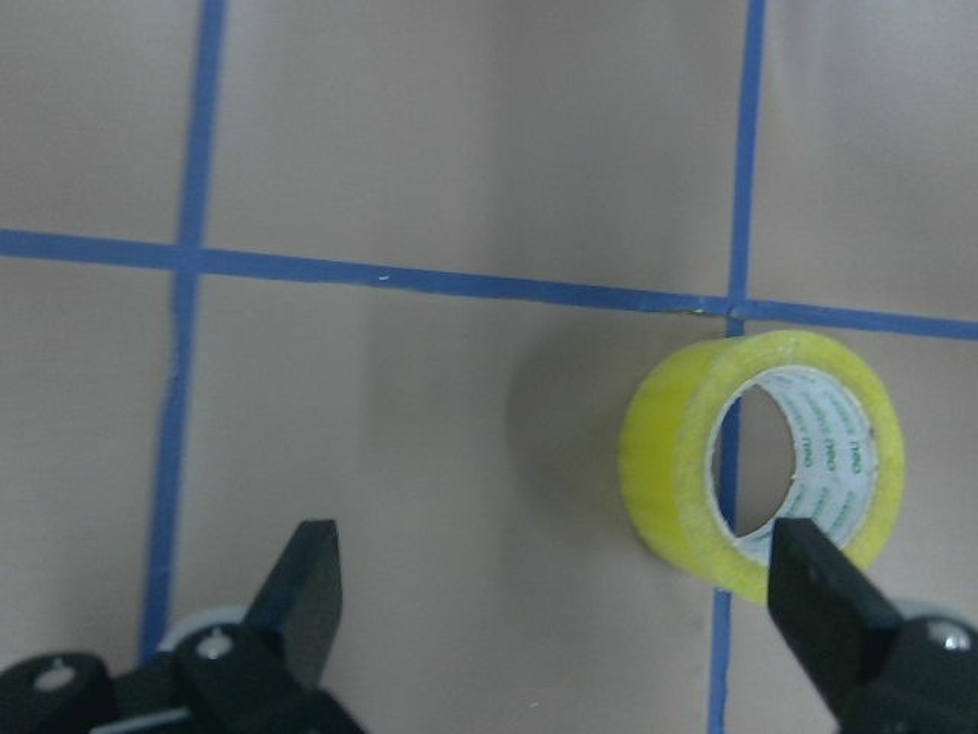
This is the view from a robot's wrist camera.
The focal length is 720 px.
Q1. For alignment with the tape seen at (833, 401), is a left correction of the hand required?
[1] Yes [2] No
A1. 2

Q2. Along the gripper's pointing direction, how far is the fingertip plane from the tape seen at (833, 401)?
[1] 4.0 inches [2] 6.0 inches [3] 13.9 inches [4] 9.2 inches
A2. 2

